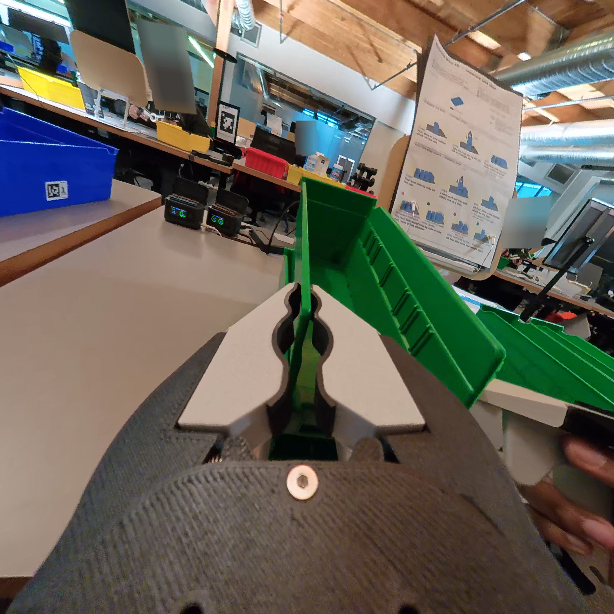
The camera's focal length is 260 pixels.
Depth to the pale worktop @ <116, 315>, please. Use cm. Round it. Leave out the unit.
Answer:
30
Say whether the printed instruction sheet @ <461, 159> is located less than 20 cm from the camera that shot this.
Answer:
No.
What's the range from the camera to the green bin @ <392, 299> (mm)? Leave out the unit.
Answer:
234
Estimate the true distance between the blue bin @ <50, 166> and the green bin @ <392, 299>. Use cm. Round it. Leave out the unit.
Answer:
55
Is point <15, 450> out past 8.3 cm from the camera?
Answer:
Yes.
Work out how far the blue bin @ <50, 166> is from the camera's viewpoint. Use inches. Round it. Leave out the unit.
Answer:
16
